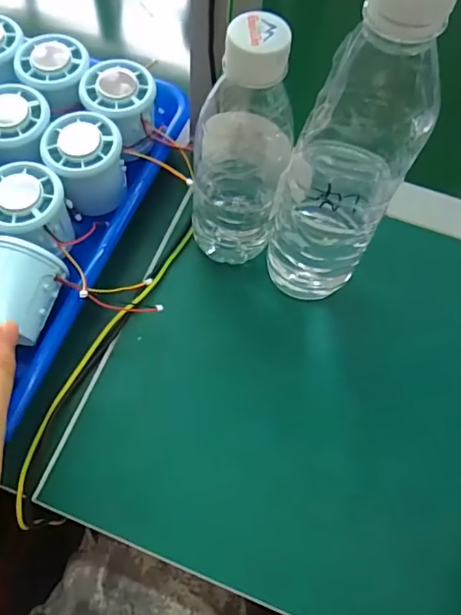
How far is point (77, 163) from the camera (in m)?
0.360
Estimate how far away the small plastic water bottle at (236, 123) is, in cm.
32.9
